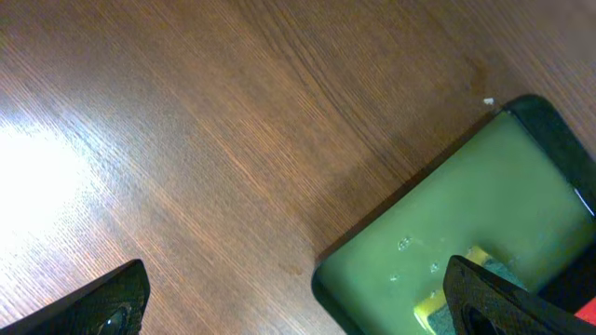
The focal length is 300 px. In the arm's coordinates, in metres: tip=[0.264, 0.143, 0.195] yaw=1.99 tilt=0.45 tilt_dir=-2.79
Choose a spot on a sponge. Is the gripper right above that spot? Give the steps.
Sponge: at (433, 305)
Spot straight below the gripper: (291, 201)
Offset right in the picture ≈ 0.139 m
Offset up in the picture ≈ -0.100 m
Picture right, in the arm's axes = (cos(yaw), sin(yaw)) = (cos(1.99), sin(1.99)) = (-0.407, 0.913)
Picture up, in the arm's axes = (-sin(yaw), cos(yaw)) = (-0.913, -0.407)
Move = offset right · picture right + offset up · picture up = 0.139 · (-0.407, 0.913) + (-0.100) · (-0.913, -0.407) = (0.035, 0.168) m
Goal = tip + move = (0.264, 0.143) + (0.035, 0.168) = (0.299, 0.311) m
Length of the move = √(0.035² + 0.168²) = 0.172 m
Lined up (within 0.02 m)? 0.172 ≥ 0.02, so no
